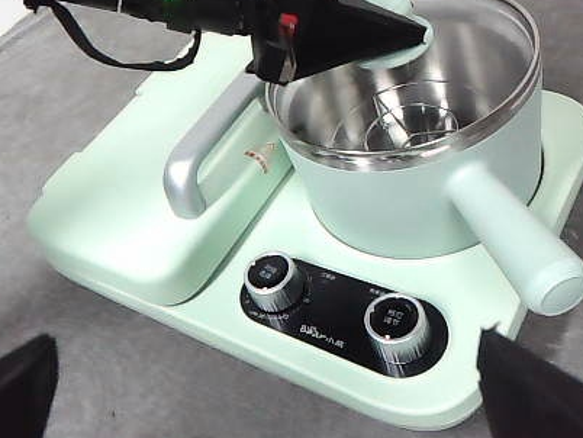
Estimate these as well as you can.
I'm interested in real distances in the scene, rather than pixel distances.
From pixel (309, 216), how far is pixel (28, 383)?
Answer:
Estimated: 0.34 metres.
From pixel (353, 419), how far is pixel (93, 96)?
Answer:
Estimated: 0.51 metres.
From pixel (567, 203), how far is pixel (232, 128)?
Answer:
Estimated: 0.22 metres.
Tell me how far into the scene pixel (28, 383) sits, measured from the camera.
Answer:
0.11 metres.
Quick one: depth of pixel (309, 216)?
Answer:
Its depth is about 0.45 metres.
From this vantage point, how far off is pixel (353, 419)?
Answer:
About 0.40 metres from the camera.
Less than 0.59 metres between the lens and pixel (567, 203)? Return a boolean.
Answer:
true
